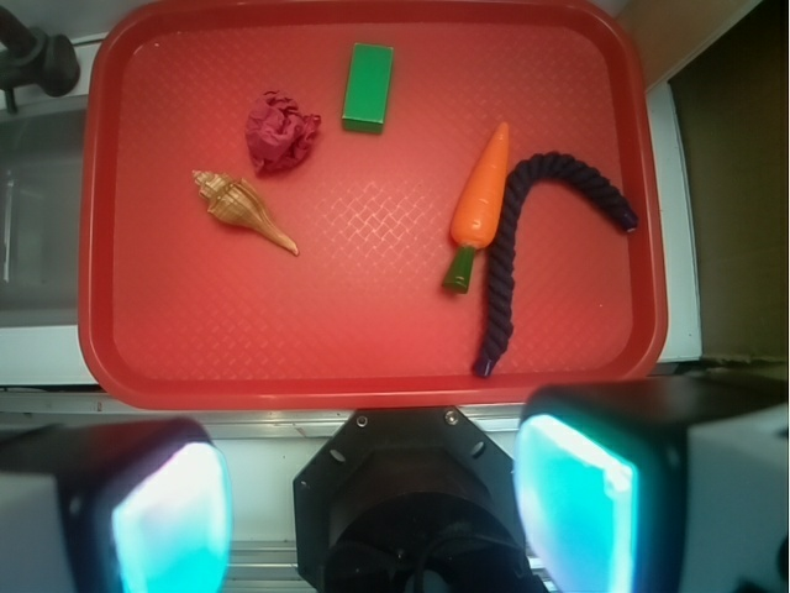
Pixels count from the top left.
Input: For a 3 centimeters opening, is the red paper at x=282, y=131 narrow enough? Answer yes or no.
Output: No
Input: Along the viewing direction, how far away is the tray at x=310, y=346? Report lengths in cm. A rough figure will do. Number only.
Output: 28
